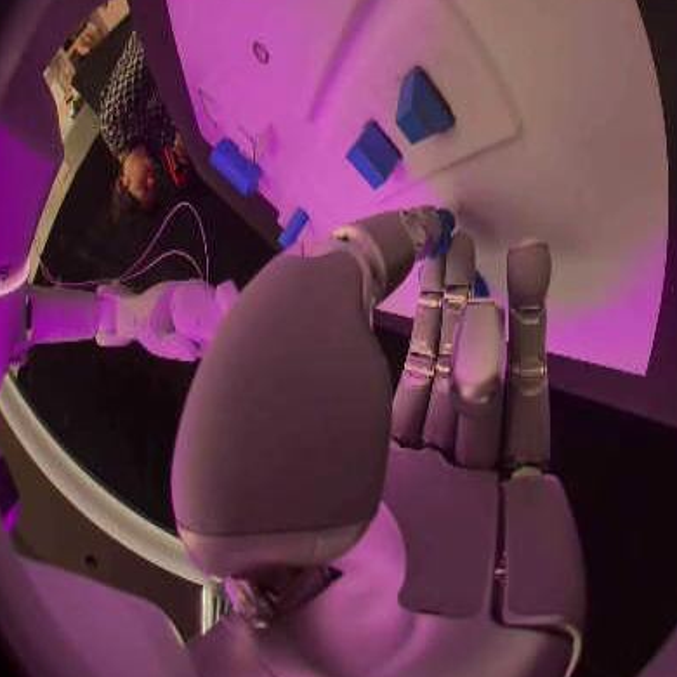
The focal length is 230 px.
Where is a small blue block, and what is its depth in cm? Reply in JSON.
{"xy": [374, 153], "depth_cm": 10.3}
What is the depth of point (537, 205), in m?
0.087
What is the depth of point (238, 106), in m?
0.142
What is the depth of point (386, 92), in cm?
8.6
